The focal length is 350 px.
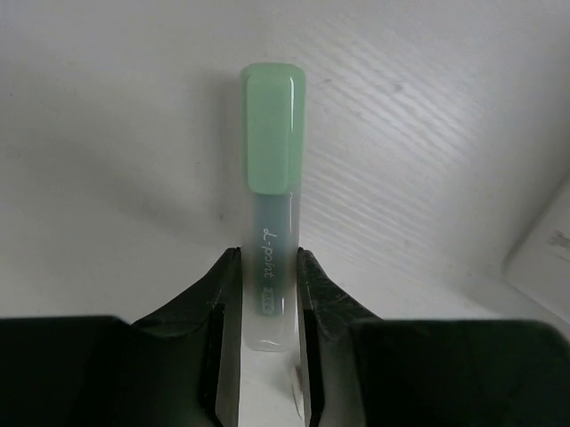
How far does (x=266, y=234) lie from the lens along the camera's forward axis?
0.136 metres

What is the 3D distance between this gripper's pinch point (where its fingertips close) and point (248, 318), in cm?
2.9

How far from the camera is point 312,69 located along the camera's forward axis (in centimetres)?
15.6

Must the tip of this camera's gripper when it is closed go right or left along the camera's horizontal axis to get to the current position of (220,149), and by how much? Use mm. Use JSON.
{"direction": "left", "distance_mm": 25}

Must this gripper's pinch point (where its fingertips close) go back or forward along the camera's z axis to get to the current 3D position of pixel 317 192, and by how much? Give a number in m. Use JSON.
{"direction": "forward", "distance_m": 0.023}

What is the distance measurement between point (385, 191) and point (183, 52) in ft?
0.373

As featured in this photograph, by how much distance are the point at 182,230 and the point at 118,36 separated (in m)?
0.088

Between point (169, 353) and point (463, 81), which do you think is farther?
point (463, 81)

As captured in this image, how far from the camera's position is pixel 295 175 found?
0.129 metres

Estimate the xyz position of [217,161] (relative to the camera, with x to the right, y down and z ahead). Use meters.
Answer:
(-0.032, -0.027, 0.162)

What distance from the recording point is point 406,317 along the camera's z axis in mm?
199

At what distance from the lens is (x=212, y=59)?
15.0 cm

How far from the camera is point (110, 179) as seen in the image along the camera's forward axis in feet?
0.520

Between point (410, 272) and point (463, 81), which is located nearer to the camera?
point (463, 81)

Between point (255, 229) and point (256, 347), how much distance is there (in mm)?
61

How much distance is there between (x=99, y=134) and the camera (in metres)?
0.153

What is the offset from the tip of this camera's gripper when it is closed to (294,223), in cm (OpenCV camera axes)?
(0.9, -1.4, -0.6)

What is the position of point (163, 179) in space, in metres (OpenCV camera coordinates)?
(-0.058, -0.018, 0.161)

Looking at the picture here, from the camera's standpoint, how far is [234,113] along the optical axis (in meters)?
0.157

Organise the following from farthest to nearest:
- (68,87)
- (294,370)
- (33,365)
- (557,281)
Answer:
(294,370) → (557,281) → (68,87) → (33,365)

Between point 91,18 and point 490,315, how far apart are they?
0.253 m

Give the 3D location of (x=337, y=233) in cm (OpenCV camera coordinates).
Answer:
(2.6, 0.8, 17.9)

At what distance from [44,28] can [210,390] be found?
6.05 inches

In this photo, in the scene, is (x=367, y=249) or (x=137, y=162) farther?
(x=367, y=249)

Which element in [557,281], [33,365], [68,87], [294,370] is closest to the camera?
[33,365]

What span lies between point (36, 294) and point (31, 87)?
97mm

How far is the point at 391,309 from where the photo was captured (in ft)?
0.643
